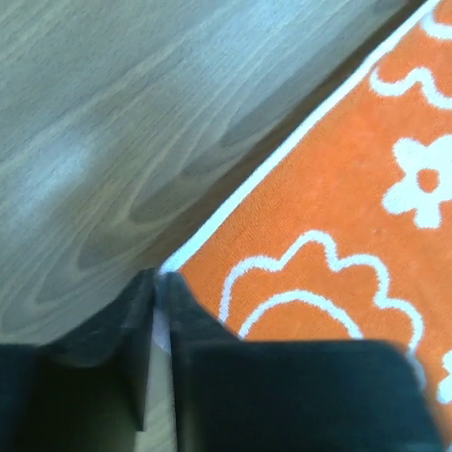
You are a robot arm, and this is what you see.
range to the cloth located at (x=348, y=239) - 198 millimeters
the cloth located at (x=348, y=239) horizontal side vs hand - right
